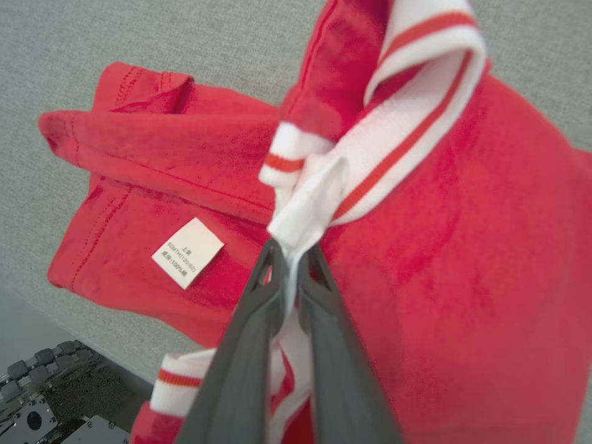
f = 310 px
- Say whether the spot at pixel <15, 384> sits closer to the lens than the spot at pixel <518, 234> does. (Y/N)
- N
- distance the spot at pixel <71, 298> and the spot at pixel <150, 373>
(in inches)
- 2.9 inches
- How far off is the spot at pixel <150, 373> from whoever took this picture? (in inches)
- 7.4 inches
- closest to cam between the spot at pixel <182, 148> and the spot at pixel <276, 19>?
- the spot at pixel <182, 148>
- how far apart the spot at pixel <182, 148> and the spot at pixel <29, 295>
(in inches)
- 6.8 inches
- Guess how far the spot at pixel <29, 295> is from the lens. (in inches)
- 8.0 inches
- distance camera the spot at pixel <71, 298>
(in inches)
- 7.6 inches
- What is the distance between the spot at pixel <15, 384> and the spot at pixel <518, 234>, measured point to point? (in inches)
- 22.3 inches
